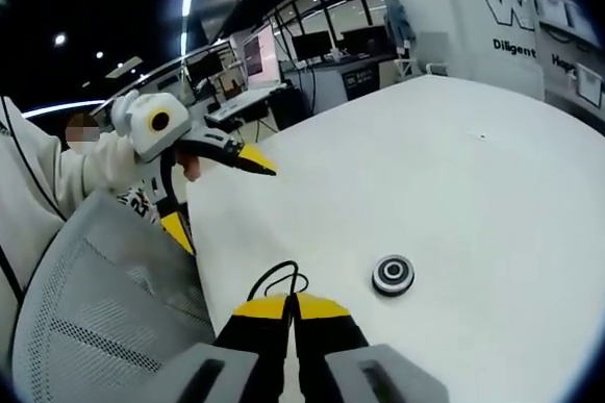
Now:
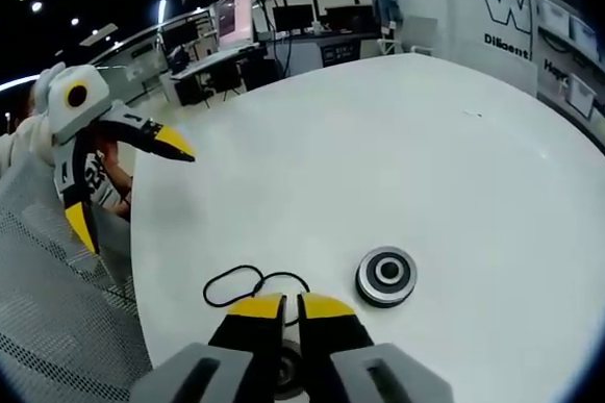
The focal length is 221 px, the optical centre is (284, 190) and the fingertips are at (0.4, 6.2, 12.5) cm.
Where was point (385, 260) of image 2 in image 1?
[391, 264]
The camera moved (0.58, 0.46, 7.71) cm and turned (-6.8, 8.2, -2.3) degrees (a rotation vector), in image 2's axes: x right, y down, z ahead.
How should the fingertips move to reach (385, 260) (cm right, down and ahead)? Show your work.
Match in image 1: (391, 264)
Lens distortion: too large to triangulate
Depth ≈ 13.2 cm
Right of the camera ≈ 6.8 cm
Down from the camera ≈ 4.7 cm
From the fingertips = (right, down, depth) - fingertips = (6.8, 4.7, 13.2) - (0.4, 6.2, 12.5) = (6.4, -1.5, 0.7) cm
Between the fingers? no
